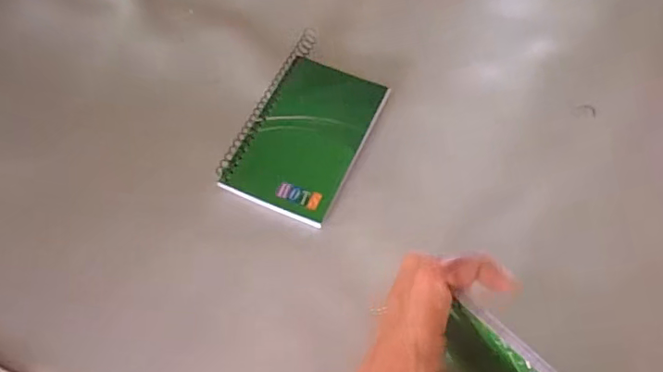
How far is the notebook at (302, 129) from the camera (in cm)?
39.6
